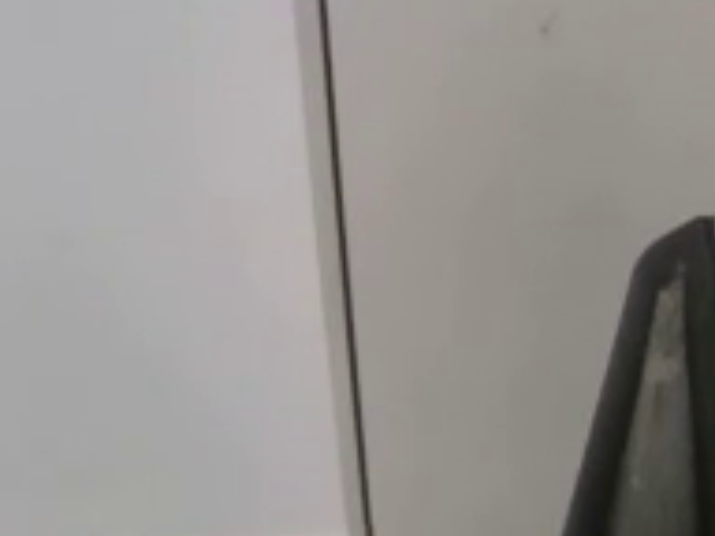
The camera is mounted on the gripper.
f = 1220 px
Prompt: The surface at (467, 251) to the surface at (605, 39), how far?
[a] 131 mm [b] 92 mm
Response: b

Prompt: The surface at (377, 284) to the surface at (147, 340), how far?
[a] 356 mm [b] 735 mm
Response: a

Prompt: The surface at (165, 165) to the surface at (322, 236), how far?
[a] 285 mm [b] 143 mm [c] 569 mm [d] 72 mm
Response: a

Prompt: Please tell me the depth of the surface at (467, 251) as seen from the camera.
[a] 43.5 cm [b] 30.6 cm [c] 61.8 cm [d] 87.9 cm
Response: a

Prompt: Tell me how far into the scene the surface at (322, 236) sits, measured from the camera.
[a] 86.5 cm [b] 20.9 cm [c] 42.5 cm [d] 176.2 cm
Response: c

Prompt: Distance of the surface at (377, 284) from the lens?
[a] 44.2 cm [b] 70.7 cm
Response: a

